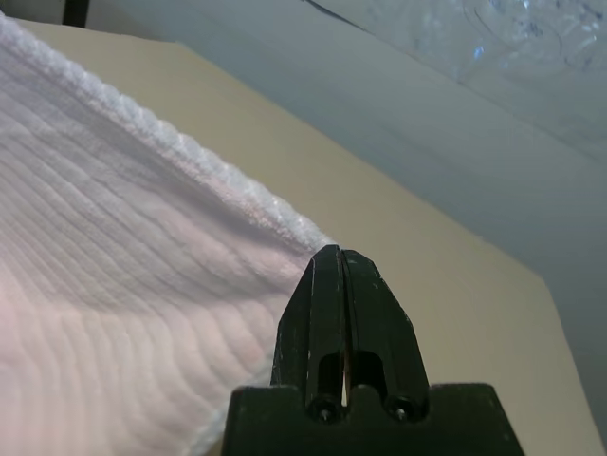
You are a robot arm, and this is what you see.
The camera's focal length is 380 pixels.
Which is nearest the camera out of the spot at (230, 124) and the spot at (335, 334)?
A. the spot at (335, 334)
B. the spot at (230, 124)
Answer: A
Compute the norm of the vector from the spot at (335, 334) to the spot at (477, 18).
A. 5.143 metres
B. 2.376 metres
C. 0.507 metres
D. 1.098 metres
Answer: D
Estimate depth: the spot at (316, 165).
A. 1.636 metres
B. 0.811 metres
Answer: B
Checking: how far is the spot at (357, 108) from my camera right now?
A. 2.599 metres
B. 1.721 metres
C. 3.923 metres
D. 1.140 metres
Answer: D
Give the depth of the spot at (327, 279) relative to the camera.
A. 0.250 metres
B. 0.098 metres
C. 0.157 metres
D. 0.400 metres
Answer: B
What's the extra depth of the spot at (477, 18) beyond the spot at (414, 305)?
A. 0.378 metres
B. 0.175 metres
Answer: A
